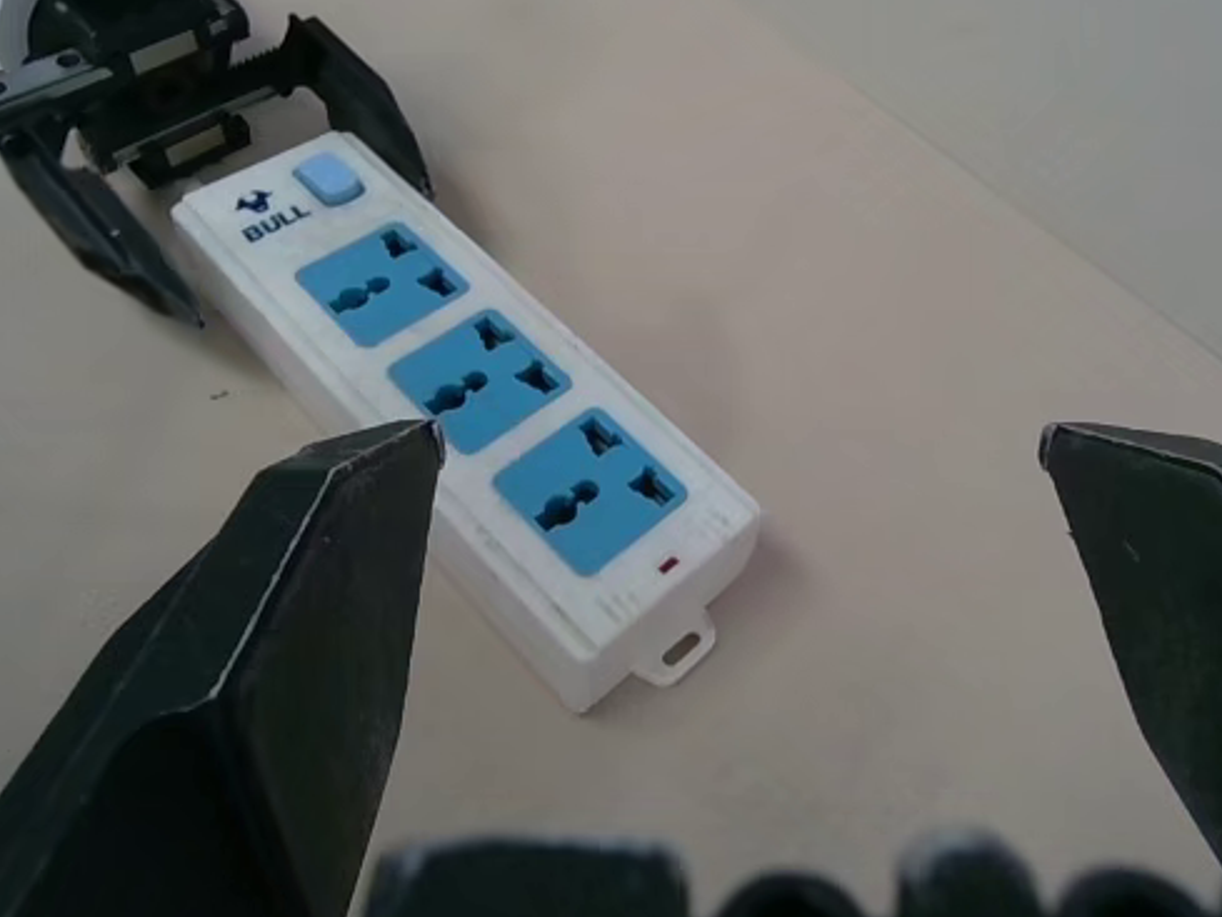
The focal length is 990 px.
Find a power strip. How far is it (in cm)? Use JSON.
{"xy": [588, 525], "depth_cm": 22.4}
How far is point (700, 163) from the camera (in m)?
0.375
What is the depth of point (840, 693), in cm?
24.4
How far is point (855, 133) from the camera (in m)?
0.403
